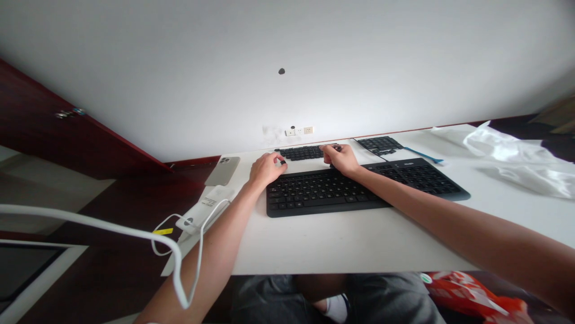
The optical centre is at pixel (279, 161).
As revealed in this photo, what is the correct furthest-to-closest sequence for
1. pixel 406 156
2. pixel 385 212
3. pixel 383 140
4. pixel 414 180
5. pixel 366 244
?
1. pixel 383 140
2. pixel 406 156
3. pixel 414 180
4. pixel 385 212
5. pixel 366 244

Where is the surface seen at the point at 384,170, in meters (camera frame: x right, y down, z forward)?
(0.271, 0.032, 0.359)

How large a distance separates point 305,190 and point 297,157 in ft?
0.526

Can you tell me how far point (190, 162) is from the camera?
6.169 ft

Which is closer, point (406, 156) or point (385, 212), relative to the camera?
point (385, 212)

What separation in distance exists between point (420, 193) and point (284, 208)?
0.861 ft

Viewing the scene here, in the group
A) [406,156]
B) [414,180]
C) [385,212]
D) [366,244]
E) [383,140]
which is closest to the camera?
[366,244]

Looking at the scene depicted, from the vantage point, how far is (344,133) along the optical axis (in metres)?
1.352

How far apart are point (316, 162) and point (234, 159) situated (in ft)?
0.983

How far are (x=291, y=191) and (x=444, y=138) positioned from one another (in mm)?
506

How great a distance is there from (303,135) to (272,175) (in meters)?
1.113

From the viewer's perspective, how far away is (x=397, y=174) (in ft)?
1.135

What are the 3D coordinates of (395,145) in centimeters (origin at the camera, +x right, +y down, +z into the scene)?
(36.3, -6.5, 43.7)

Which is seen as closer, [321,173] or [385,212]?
[385,212]

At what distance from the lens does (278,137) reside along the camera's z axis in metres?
1.420

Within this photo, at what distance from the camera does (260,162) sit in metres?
0.373

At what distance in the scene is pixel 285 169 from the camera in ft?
1.317

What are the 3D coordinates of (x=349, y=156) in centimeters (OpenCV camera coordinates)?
(16.0, -1.4, 32.1)

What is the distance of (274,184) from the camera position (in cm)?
38.3

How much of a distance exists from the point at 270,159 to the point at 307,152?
0.169 m

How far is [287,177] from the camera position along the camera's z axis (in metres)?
0.396

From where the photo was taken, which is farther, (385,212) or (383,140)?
(383,140)

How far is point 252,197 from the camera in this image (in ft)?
1.022
